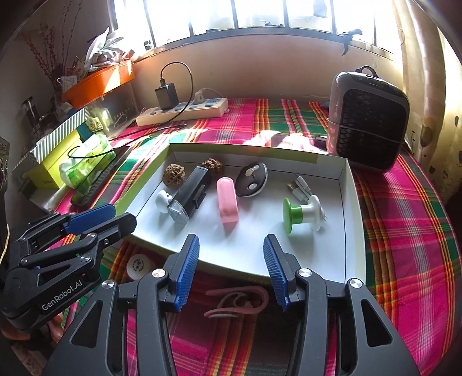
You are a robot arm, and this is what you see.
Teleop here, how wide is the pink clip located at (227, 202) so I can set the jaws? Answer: Around 1.8 cm across.
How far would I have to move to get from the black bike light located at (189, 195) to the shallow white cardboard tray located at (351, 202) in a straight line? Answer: Close to 16.5 cm.
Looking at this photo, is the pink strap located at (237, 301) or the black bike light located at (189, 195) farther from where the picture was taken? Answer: The black bike light is farther.
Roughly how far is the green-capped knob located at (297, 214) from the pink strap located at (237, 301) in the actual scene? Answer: Approximately 8.8 cm.
